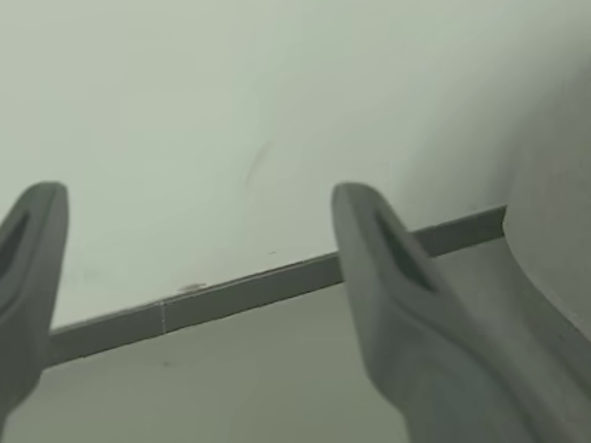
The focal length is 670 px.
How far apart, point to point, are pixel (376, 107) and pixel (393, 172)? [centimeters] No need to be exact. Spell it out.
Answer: Nine centimetres
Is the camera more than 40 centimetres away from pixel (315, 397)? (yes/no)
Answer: Yes
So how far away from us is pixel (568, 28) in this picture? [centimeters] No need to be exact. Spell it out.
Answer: Sixty-five centimetres
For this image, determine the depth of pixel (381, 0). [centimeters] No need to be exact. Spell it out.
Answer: Fifty-four centimetres
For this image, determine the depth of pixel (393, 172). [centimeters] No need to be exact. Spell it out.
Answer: Sixty-nine centimetres
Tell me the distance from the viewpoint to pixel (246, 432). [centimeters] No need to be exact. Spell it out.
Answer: Sixty-two centimetres
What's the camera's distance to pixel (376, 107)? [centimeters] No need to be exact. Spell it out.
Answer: Sixty-two centimetres
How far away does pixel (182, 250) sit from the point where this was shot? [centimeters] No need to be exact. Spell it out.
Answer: Sixty-three centimetres
